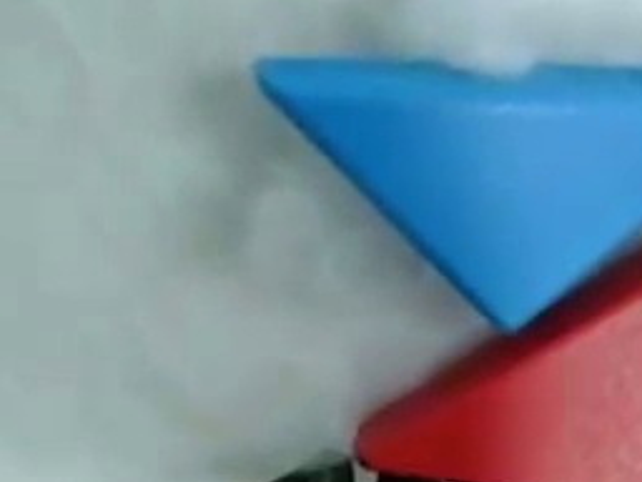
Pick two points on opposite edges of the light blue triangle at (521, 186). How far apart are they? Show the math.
True size ≈ 2.4 cm
Edges: (517, 330), (525, 72)
Size in the image = √((525 - 517)² + (330 - 72)²) = 258 px
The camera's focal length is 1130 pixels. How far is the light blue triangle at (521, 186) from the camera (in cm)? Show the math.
Distance from the camera = focal length × true size / size in the image = 1130 × 2.4 / 258 = 10.5 cm
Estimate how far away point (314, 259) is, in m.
0.12
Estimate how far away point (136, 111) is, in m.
0.11
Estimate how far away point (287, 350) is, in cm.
11.9
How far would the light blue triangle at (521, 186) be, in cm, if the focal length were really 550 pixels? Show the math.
Distance from the camera = focal length × true size / size in the image = 550 × 2.4 / 258 = 5.1 cm
